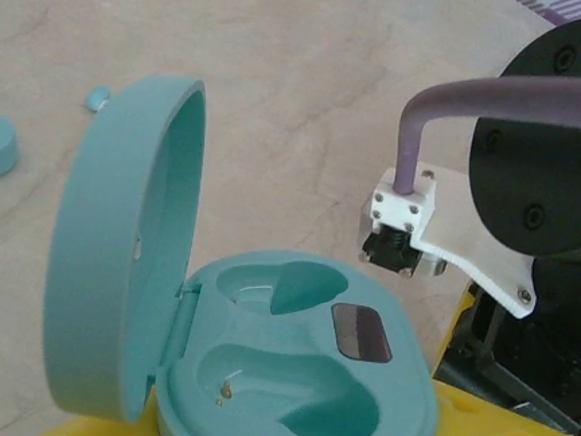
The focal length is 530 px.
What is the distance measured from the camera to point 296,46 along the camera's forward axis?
0.513 metres

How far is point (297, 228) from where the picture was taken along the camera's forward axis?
1.181 feet

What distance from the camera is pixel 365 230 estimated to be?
8.86 inches

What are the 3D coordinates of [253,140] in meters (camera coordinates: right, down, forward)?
(-0.029, -0.060, 0.409)

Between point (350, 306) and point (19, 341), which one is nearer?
point (350, 306)

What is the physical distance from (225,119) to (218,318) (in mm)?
352

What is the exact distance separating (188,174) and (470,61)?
21.38 inches

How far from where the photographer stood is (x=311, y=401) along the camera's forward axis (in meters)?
0.075

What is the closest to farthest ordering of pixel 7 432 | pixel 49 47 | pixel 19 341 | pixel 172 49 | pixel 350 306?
1. pixel 350 306
2. pixel 7 432
3. pixel 19 341
4. pixel 49 47
5. pixel 172 49

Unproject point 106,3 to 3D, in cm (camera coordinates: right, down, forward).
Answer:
(-17.4, -20.3, 49.7)

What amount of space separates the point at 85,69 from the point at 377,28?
0.309 m

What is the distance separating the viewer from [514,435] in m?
0.067

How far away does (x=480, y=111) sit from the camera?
0.101m

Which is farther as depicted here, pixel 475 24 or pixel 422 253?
pixel 475 24

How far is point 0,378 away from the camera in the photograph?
25.7 centimetres

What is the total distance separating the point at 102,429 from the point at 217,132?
35.2cm

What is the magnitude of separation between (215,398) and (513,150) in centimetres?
10.2

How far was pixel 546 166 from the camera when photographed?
0.125m

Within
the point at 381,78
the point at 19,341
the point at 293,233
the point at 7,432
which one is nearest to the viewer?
the point at 7,432

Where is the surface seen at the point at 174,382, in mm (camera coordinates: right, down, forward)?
(-15, 21, 69)

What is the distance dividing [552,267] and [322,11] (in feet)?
1.463

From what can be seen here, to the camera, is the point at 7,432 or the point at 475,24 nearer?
the point at 7,432

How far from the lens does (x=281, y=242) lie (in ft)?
1.142
